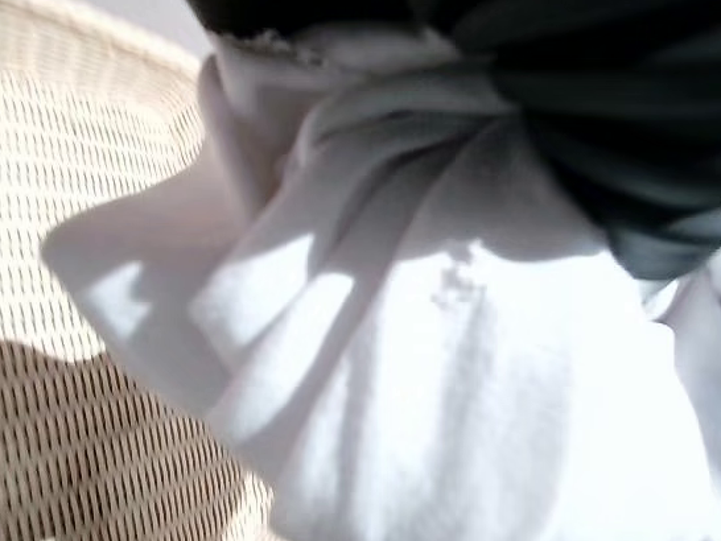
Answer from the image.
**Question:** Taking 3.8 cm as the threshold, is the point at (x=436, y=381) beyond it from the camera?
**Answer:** yes

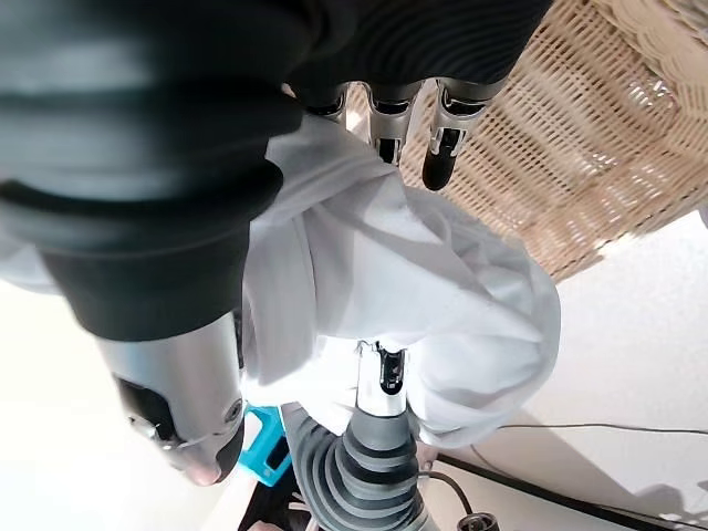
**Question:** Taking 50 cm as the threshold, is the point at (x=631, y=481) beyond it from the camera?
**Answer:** yes

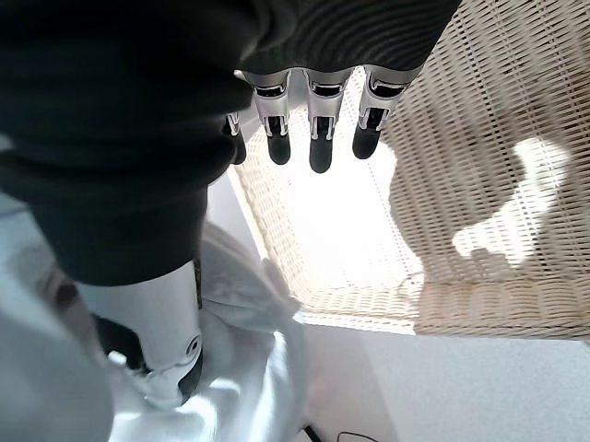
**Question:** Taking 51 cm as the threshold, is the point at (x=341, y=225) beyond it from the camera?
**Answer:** no

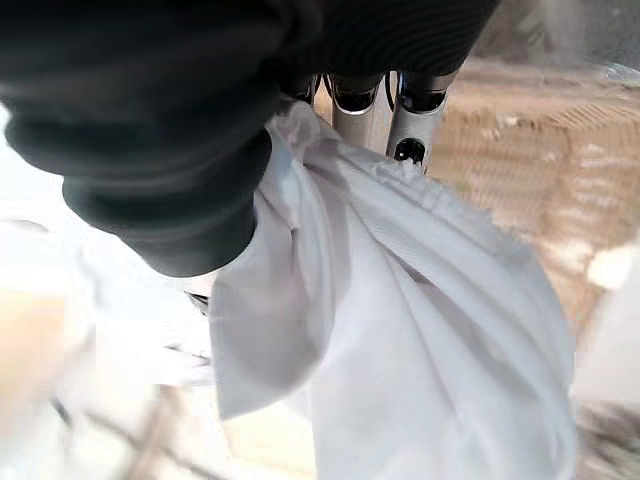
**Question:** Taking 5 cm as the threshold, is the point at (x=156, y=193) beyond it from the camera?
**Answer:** yes

